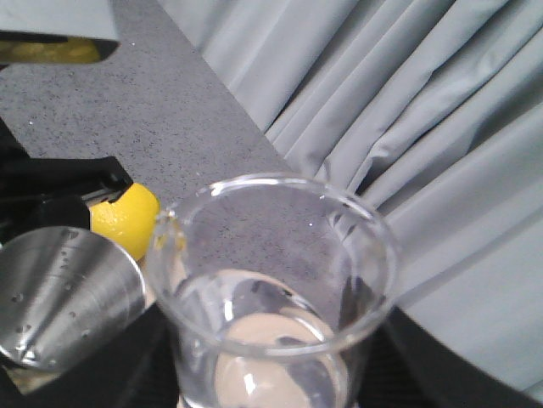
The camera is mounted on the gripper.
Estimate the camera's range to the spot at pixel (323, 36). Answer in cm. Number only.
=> 61.7
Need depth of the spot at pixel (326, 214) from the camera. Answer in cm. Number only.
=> 11.1
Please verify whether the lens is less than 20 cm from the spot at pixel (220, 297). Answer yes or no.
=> yes
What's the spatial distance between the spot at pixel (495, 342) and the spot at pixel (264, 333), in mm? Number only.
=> 544
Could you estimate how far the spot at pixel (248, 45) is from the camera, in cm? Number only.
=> 69.7
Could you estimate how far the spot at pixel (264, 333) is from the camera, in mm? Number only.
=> 118
